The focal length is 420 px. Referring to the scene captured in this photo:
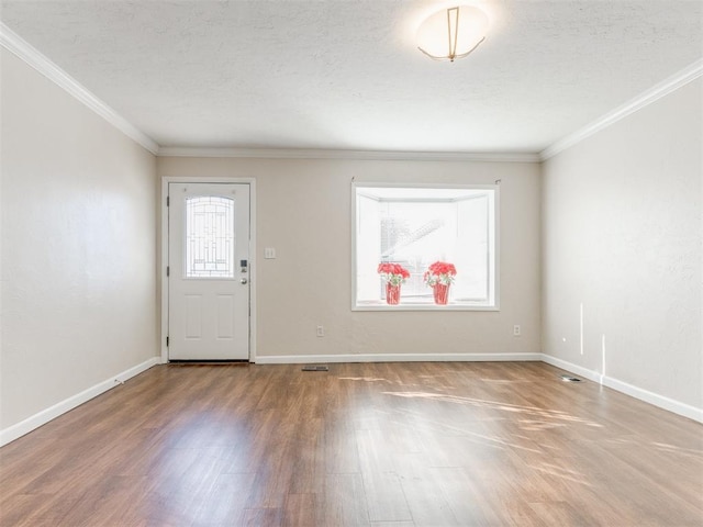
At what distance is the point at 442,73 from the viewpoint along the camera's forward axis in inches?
116

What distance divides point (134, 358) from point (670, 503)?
14.3ft

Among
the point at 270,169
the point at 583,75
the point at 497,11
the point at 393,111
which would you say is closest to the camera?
the point at 497,11

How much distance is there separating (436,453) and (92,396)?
112 inches

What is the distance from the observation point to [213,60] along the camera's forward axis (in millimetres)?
2791

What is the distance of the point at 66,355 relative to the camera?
310 centimetres

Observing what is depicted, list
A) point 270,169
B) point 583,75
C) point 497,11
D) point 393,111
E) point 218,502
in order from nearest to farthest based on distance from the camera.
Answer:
1. point 218,502
2. point 497,11
3. point 583,75
4. point 393,111
5. point 270,169

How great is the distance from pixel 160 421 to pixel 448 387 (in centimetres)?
238

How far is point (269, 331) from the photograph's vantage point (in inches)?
190

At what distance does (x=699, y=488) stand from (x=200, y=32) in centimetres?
357

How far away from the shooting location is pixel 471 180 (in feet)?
16.5

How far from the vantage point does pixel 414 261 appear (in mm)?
5520

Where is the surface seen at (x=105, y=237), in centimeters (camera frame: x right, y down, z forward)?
(-218, -23, 369)

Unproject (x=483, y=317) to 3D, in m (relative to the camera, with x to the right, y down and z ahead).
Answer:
(1.59, 0.65, 4.99)

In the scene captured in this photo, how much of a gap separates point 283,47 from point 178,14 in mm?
623

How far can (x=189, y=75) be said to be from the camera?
299cm

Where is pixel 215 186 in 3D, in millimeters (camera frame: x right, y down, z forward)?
(-1585, -905, 4852)

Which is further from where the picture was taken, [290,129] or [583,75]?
[290,129]

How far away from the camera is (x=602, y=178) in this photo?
392 cm

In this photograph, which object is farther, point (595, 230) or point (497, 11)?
point (595, 230)

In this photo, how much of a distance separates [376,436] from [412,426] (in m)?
0.30

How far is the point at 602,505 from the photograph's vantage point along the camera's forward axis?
6.02 feet
